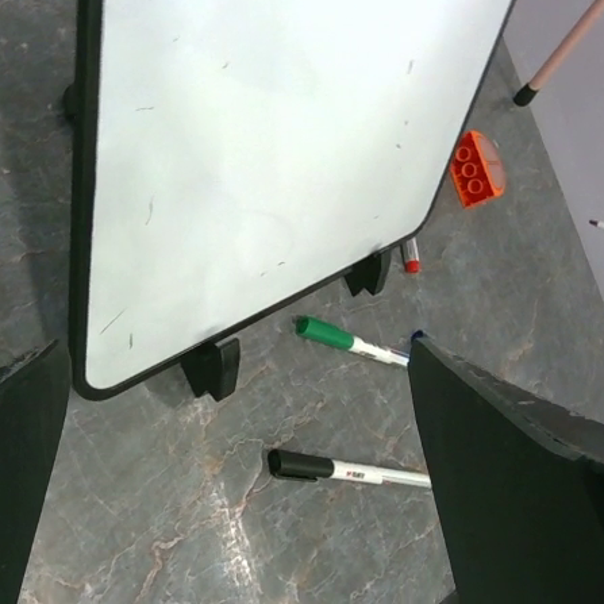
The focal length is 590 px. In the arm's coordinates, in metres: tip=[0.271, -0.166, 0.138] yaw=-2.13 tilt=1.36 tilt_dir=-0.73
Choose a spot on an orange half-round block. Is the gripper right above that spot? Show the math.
Orange half-round block: pixel (474, 168)
Where the gripper would land: (51, 428)
Error right in the image ~ 0.347 m
Error up in the image ~ 0.266 m
Image right, in the arm's axes = (cos(yaw), sin(yaw)) = (cos(-2.13), sin(-2.13)) = (-0.531, -0.848)
Image up, in the arm's axes = (-sin(yaw), cos(yaw)) = (0.848, -0.531)
Move = error right * image right + error up * image up = 0.347 * (-0.531, -0.848) + 0.266 * (0.848, -0.531) = (0.041, -0.436) m
Goal = tip + move = (0.271, -0.166) + (0.041, -0.436) = (0.312, -0.602) m
Length of the move = sqrt(0.041**2 + (-0.436)**2) = 0.438 m
Lined up (within 0.02 m)? 0.438 >= 0.02, so no
